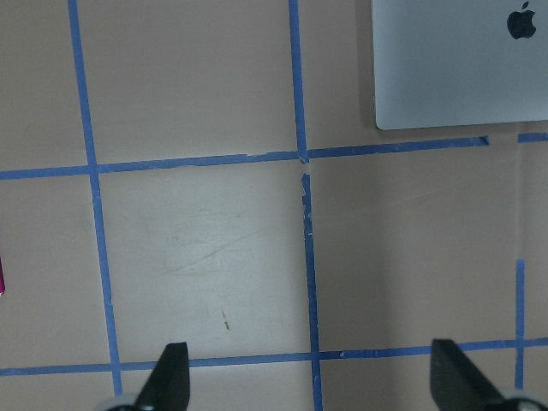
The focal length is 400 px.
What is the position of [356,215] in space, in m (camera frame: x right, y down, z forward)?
(0.092, 0.009, 0.456)

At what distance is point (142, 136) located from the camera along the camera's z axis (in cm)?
44.9

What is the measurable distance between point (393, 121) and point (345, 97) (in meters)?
0.06

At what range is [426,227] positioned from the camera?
0.46m

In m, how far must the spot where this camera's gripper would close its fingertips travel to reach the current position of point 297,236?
0.30

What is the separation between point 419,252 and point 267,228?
0.585ft

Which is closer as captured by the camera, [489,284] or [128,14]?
[128,14]

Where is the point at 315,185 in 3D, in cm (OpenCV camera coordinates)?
(4.5, -2.5, 45.2)

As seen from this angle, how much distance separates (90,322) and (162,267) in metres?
0.11

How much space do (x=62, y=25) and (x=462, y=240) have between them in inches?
20.06

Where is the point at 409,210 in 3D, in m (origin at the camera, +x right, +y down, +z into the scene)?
(0.152, 0.004, 0.454)

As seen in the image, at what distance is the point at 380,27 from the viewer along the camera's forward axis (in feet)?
1.39

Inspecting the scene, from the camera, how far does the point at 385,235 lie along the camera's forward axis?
458mm

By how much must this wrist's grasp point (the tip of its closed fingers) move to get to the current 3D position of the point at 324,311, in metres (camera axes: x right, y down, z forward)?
(0.044, 0.066, 0.310)

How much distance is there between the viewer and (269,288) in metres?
0.47

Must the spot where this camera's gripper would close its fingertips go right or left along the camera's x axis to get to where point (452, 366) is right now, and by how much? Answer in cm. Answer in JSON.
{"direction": "right", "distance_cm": 4.4}

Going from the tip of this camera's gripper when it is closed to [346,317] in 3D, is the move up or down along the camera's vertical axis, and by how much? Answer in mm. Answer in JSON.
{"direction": "down", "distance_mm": 73}

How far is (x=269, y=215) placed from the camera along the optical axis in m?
0.46

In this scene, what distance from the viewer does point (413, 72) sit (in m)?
0.43

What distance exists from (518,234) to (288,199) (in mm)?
267

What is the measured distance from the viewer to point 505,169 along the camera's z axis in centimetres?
44.6

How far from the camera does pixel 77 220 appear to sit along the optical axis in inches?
18.16

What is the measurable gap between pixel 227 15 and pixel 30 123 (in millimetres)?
253
